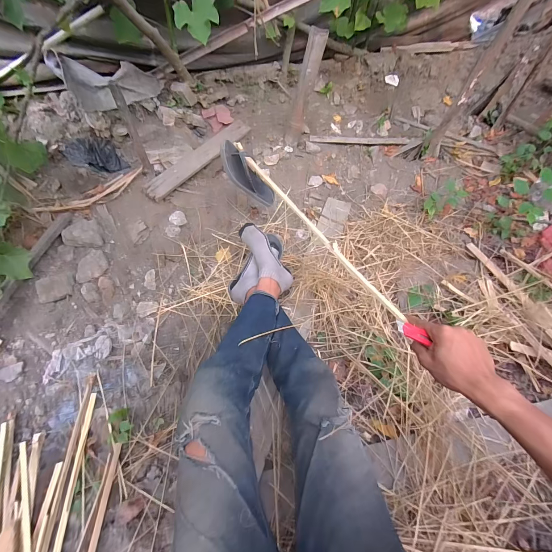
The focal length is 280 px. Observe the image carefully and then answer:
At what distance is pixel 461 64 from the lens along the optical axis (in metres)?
1.477

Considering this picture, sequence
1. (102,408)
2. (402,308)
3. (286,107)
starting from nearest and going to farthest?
1. (102,408)
2. (402,308)
3. (286,107)

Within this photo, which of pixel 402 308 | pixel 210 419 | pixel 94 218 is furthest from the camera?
pixel 94 218

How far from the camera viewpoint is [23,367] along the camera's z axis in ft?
2.703

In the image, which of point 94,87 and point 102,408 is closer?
point 102,408

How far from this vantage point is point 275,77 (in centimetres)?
138.7

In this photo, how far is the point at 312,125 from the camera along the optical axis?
1350 millimetres

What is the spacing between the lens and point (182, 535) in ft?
1.288

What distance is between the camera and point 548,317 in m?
0.829

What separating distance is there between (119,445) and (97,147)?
1.105 meters

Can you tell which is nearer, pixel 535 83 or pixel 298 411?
pixel 298 411

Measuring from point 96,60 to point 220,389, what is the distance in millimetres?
1422

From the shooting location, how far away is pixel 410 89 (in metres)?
1.460

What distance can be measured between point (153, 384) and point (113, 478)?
0.729 ft

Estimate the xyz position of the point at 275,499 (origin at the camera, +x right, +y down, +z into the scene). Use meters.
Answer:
(-0.001, 0.520, 0.650)

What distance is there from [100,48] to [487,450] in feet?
6.162

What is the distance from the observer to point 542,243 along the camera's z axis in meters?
1.058

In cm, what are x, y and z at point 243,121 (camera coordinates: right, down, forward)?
(-15.4, -73.5, 133.1)

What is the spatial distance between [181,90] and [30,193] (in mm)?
737

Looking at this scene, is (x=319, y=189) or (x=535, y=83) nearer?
(x=319, y=189)

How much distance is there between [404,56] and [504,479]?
180.3cm

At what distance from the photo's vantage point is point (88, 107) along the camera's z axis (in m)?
1.105

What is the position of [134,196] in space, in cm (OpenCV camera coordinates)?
(-56.3, -31.6, 111.3)
